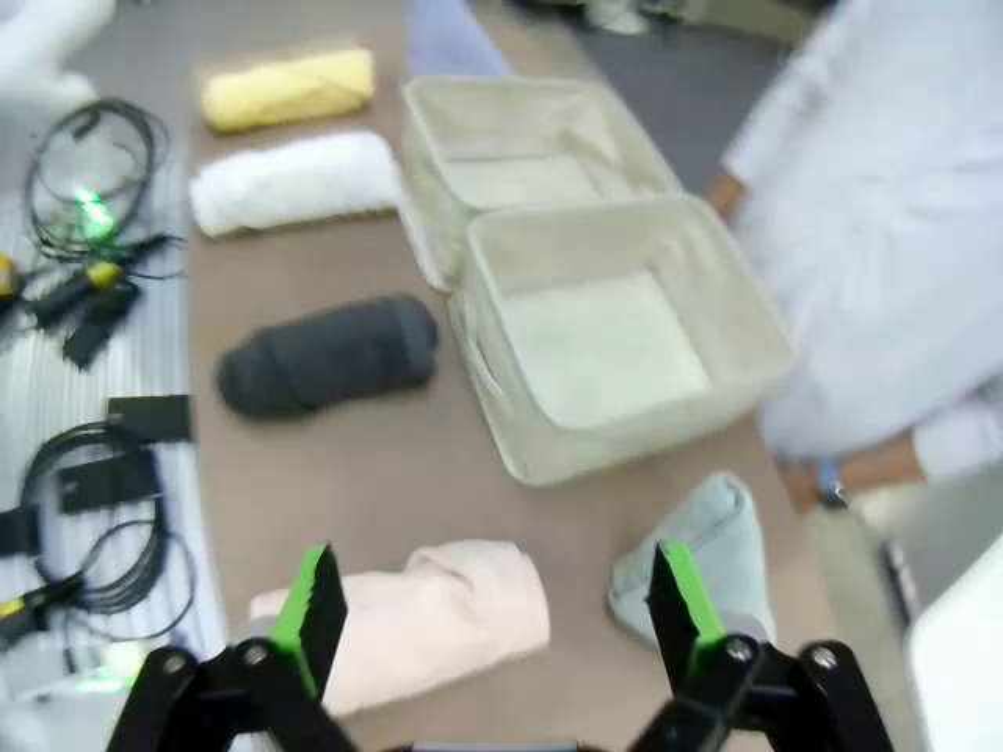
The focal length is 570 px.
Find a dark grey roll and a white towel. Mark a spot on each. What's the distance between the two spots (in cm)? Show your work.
Dark grey roll: at (370, 348), depth: about 50.3 cm
White towel: at (464, 610), depth: about 41.2 cm
Difference in the image plane: about 22.4 cm
Depth difference = 50.3 - 41.2 = 9.1 cm
Total distance = sqrt(difference in the image plane^2 + depth difference^2) = sqrt(22.4^2 + 9.1^2) = 24.2 cm
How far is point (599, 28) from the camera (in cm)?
275.2
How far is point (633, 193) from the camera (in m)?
0.702
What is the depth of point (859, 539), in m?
1.579
